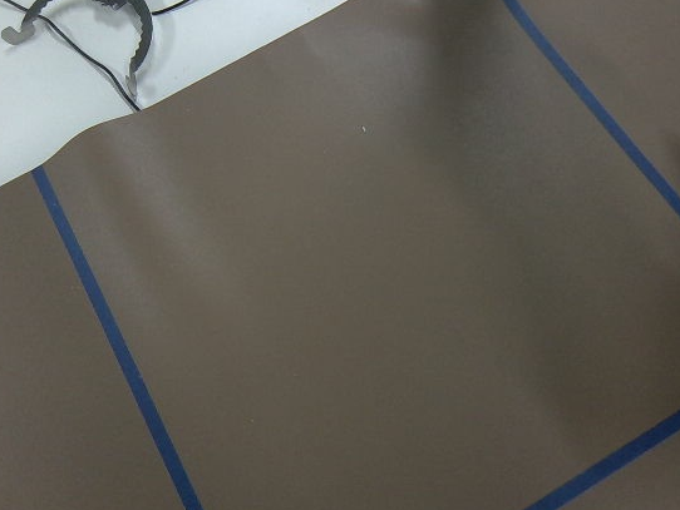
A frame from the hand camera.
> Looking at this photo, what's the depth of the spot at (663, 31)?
Approx. 46.3 centimeters.
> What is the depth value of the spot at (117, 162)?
Approx. 46.0 centimeters.
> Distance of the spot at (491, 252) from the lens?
Approx. 42.0 centimeters.
